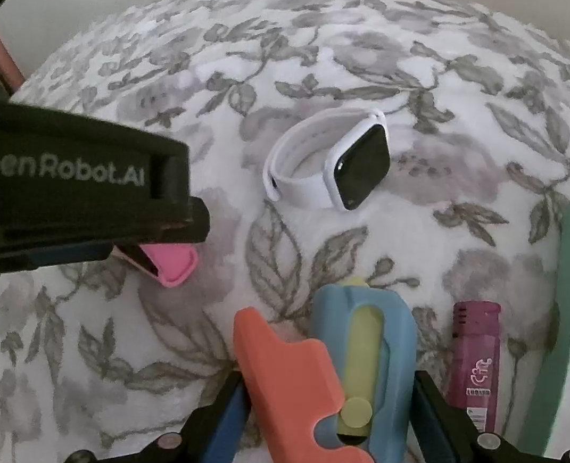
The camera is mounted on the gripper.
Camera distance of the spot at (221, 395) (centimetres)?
Close to 9.5 centimetres.
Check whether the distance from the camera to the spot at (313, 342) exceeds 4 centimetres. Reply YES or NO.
YES
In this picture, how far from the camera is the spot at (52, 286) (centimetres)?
About 17.1 centimetres from the camera.
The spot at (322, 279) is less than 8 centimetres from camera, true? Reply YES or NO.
NO
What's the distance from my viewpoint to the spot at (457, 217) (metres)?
Somewhere near 0.138 metres.
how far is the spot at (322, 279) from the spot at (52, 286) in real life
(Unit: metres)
I get 0.170 metres.
